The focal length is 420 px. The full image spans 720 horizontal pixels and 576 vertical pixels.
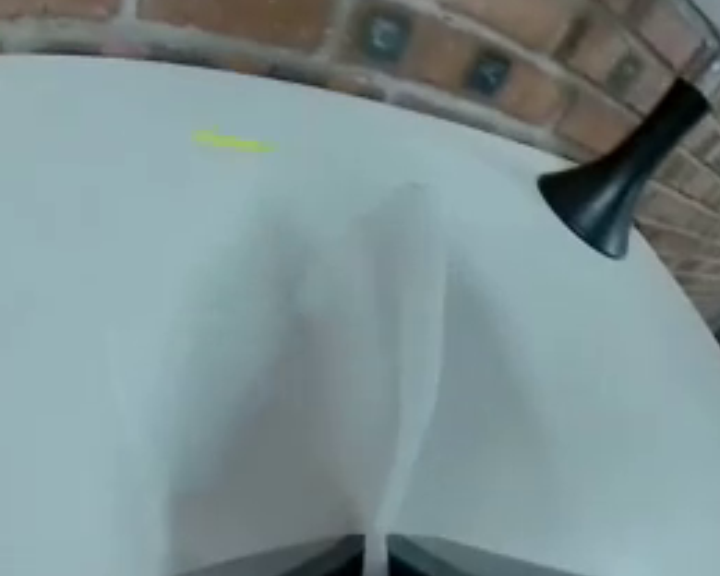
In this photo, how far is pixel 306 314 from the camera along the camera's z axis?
0.151 m

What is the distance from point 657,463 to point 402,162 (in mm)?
223

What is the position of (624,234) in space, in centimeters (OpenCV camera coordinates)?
(21.5, -4.7, 31.0)

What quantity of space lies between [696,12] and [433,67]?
0.948 feet

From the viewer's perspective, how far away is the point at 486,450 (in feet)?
0.466

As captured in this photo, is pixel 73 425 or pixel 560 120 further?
pixel 560 120

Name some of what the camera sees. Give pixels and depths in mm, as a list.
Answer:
- tissue [391, 350]: 155 mm

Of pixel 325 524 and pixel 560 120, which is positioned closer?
pixel 325 524

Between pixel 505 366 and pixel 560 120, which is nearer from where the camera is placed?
pixel 505 366

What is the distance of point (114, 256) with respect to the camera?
131 mm

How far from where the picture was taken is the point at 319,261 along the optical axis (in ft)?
0.551

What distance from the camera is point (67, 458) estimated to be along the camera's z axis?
0.287 ft

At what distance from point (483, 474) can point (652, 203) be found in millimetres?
643

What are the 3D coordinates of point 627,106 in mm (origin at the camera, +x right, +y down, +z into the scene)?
(284, -200, 391)

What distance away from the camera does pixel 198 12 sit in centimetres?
21.2

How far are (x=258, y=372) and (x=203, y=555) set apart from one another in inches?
2.34

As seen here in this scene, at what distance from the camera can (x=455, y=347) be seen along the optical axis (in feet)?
0.554

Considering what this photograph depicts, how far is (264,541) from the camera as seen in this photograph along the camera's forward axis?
0.109 m
